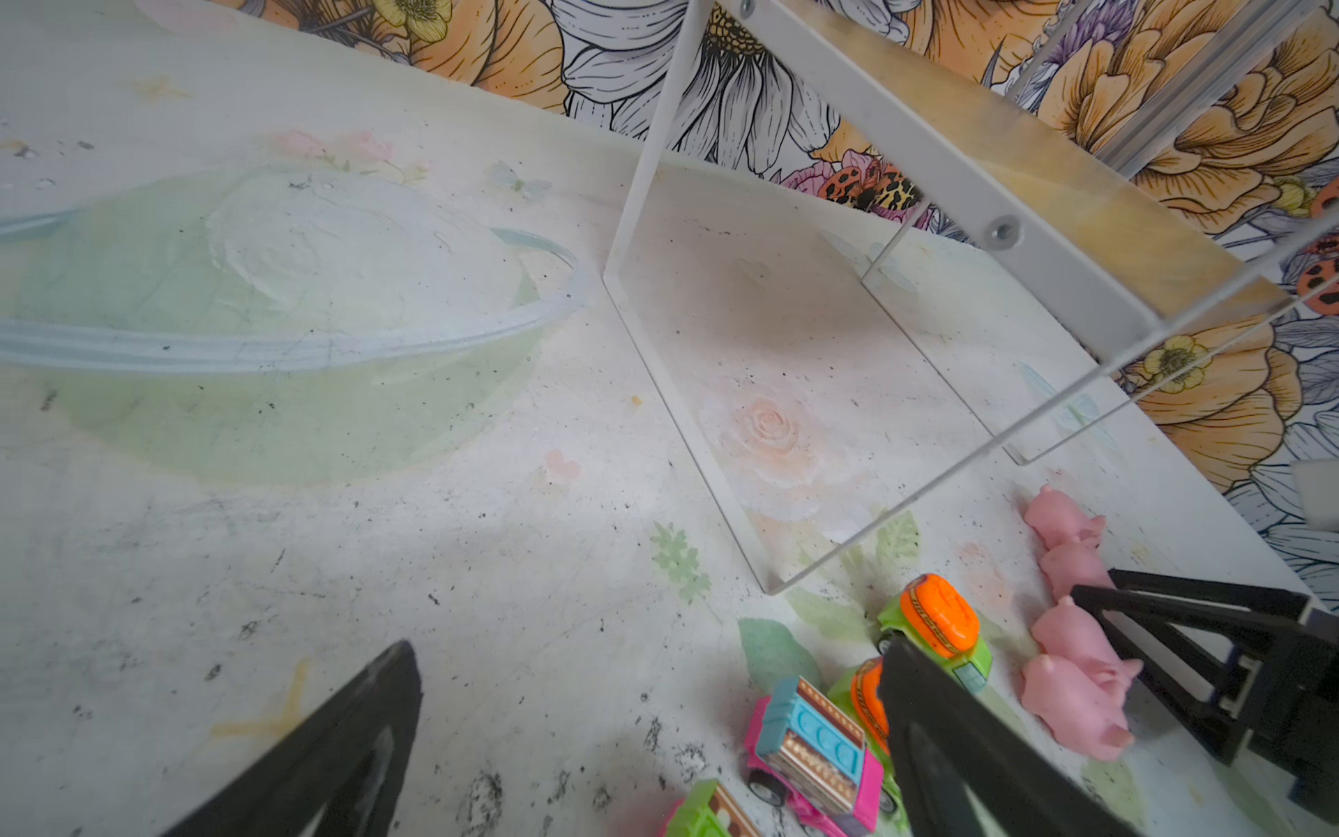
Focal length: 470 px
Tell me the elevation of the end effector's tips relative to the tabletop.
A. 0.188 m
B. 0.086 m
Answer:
B.
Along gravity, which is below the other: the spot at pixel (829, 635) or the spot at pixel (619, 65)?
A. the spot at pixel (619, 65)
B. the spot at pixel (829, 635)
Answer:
B.
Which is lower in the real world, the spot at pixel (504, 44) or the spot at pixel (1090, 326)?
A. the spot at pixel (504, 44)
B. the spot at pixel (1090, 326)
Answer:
A.
